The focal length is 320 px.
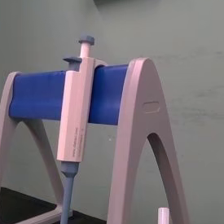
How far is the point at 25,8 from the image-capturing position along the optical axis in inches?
44.36

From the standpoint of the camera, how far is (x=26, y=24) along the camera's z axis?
1.134 meters

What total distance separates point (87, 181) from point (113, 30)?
45.5 centimetres

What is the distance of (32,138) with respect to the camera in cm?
120.1

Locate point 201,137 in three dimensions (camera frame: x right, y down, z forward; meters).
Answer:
(0.206, 0.058, 0.719)

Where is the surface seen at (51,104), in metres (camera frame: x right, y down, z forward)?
(-0.081, -0.010, 0.455)

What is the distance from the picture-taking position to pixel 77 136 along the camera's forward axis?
364mm

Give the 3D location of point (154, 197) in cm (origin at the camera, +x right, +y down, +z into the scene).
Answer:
(11.0, 22.3, 81.7)

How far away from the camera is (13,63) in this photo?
1.223 meters

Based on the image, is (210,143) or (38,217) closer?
(38,217)

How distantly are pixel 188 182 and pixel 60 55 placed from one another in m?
0.559

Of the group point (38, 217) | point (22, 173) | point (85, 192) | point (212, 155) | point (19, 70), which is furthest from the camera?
point (22, 173)

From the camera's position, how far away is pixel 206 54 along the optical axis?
69.1 centimetres

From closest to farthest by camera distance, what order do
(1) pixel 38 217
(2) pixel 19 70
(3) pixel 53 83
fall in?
(3) pixel 53 83 < (1) pixel 38 217 < (2) pixel 19 70

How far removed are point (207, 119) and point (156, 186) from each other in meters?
0.227

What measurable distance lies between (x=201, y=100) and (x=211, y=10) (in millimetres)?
193

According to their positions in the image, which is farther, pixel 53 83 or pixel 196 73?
pixel 196 73

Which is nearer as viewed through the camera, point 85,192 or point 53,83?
point 53,83

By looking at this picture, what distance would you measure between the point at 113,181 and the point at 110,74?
0.397ft

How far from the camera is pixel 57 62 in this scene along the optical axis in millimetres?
1047

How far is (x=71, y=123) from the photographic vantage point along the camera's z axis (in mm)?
364

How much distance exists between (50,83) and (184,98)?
0.377m

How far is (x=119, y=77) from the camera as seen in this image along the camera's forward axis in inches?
14.10
